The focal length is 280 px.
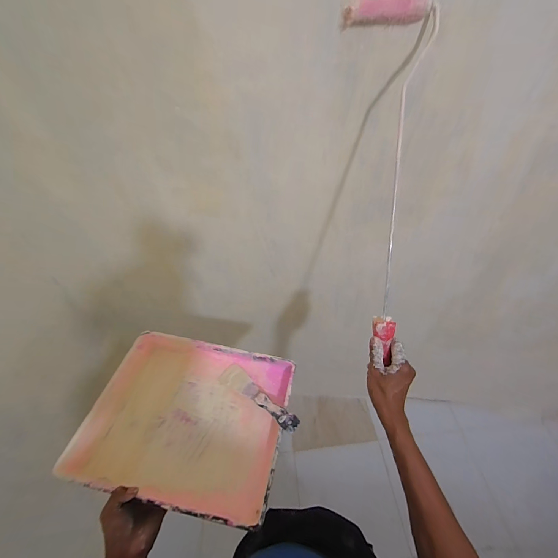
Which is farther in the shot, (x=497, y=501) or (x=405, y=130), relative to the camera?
(x=497, y=501)

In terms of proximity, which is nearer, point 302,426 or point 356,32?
point 356,32

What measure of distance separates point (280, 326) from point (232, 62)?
75.2cm

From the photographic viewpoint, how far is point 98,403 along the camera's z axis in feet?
1.731

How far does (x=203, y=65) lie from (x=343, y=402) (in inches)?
55.67

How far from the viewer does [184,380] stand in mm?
599

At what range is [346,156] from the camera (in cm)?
54.2

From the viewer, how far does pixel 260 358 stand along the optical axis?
1.948 feet

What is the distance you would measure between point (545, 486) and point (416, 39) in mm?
1735

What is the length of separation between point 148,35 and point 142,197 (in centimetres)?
33.2

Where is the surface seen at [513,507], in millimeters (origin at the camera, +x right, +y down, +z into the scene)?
(1042, 1013, 1178)

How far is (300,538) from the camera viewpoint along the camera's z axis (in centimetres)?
47.2

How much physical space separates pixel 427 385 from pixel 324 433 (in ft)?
2.077

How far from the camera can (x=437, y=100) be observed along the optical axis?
0.465m

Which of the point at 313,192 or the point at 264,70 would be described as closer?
the point at 264,70

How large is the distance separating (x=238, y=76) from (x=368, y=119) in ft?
0.789

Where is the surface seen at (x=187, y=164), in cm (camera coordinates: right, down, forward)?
(-20.4, -25.8, 63.4)

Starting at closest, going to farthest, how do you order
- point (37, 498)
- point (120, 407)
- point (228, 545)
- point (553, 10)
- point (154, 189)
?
point (553, 10)
point (228, 545)
point (120, 407)
point (154, 189)
point (37, 498)

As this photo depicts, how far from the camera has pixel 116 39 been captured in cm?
48.1

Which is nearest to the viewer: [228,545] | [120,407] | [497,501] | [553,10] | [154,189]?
[553,10]

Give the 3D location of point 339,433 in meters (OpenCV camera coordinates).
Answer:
(0.298, 0.758, 1.332)

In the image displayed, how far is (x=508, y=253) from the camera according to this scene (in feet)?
2.232

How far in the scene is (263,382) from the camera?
1.908 ft
